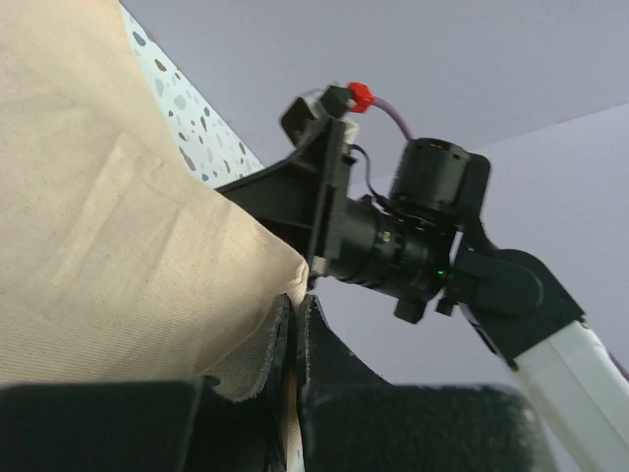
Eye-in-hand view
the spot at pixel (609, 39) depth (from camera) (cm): 50.3
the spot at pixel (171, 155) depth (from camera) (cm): 36.7
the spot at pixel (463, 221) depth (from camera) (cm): 26.5
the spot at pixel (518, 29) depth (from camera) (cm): 46.5
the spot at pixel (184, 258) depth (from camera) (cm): 14.6
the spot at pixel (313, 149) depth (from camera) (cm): 22.4
